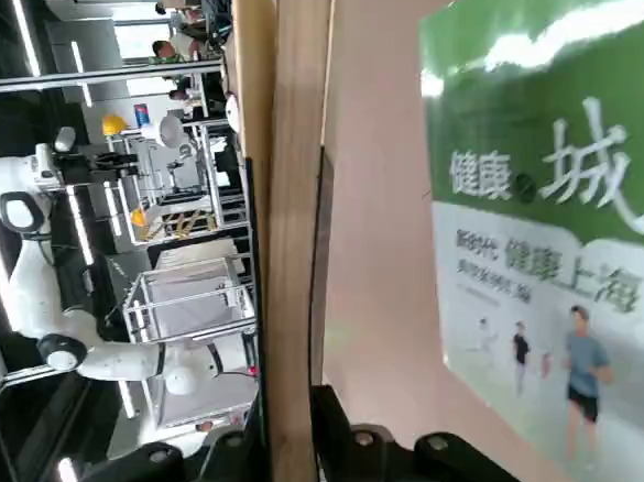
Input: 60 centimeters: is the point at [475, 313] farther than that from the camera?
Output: no
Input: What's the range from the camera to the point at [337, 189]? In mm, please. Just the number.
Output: 630
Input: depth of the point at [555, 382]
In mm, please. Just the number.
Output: 209
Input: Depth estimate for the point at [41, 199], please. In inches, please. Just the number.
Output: 35
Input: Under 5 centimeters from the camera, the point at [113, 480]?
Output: no
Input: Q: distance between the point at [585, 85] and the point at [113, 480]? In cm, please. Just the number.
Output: 20
